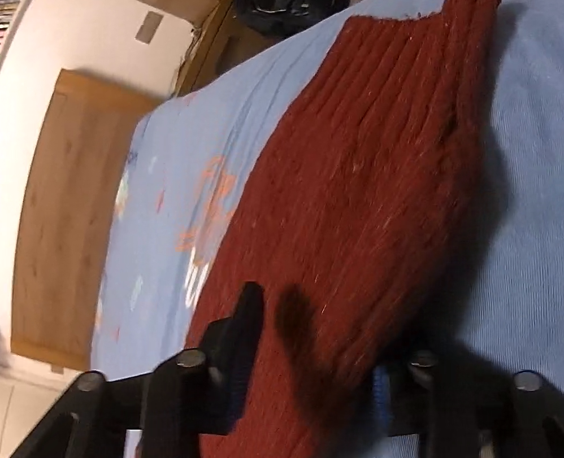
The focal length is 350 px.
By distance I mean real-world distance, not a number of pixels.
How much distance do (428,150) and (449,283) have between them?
3.9 cm

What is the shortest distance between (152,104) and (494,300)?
1808 mm

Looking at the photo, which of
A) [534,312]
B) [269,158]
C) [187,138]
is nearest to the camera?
[534,312]

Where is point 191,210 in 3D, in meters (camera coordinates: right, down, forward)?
(-0.094, -0.018, 0.357)

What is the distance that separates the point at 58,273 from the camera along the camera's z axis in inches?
63.10

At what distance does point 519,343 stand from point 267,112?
218 mm

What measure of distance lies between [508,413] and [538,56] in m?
0.099

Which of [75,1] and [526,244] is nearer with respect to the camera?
[526,244]

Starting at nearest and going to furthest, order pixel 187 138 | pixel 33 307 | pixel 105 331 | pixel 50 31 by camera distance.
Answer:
1. pixel 187 138
2. pixel 105 331
3. pixel 50 31
4. pixel 33 307

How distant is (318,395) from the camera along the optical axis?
0.100 m

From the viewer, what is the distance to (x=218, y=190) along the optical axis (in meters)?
0.293

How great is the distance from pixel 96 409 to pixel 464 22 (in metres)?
0.156

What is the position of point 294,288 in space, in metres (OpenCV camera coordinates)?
(0.004, 0.021, 0.125)

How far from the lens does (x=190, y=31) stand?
1.650m

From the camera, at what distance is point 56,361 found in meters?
1.686

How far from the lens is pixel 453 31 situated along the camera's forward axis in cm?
9.6

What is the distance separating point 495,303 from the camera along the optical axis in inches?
2.99

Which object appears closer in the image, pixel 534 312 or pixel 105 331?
pixel 534 312

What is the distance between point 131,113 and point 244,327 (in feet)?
5.770

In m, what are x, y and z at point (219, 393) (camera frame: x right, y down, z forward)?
(-0.016, 0.040, 0.078)

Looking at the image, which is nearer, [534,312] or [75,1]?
[534,312]

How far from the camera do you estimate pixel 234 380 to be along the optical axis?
8.3 centimetres

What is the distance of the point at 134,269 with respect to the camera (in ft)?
2.131
